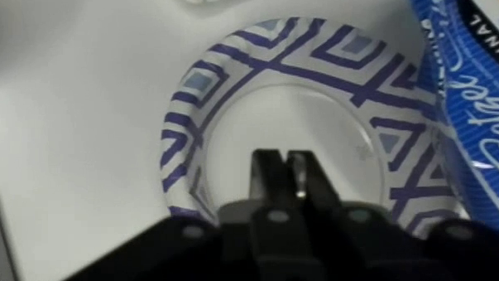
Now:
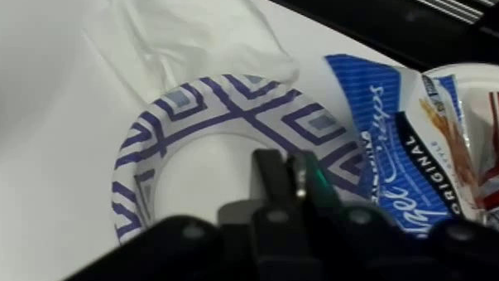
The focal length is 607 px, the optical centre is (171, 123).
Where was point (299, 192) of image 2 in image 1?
on the gripper
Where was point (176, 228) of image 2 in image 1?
on the gripper
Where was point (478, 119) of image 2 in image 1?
out of view
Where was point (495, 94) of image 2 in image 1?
out of view
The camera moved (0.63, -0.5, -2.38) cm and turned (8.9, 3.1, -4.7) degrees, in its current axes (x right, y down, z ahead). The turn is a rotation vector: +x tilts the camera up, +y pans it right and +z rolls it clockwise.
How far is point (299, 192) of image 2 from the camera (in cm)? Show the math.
In image 1: it moves with the camera, so can't triangulate
Estimated depth ≈ 14.4 cm
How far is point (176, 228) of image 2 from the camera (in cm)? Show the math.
In image 1: it moves with the camera, so can't triangulate
Estimated depth ≈ 12.0 cm
